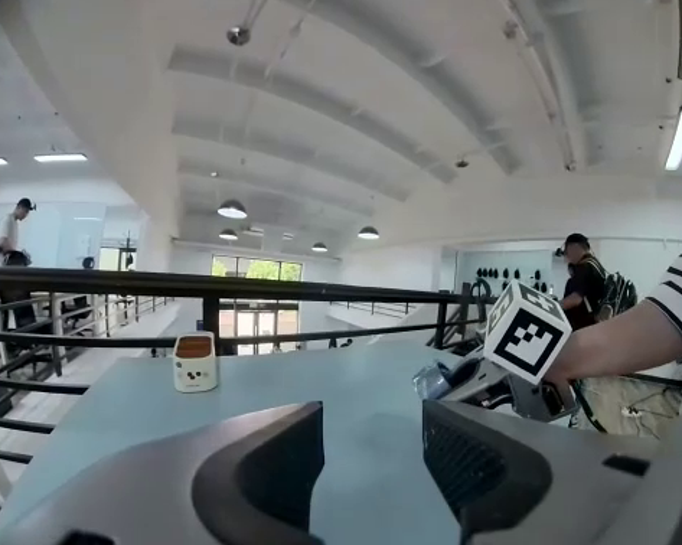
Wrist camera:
Which is farther from the spot the photo was taken from, the tape at (437, 379) or the surface at (234, 183)? the surface at (234, 183)
Tell me how far into the scene the surface at (519, 410) sits, measured from the camera. Roughly is fine. Spell it out. seventeen centimetres
Say the depth of the surface at (511, 362). Roughly is fine. Spell it out. sixteen centimetres
Give me the depth of the surface at (198, 348). Roughly is fine. Spell it out. forty-nine centimetres
How far back from the lens is the surface at (310, 169)? Roughly is fine. Spell it out. five hundred eleven centimetres
How far away does the surface at (453, 276) sit from the point where this was shot? Roughly is fine. Spell it out. five hundred seventy-eight centimetres
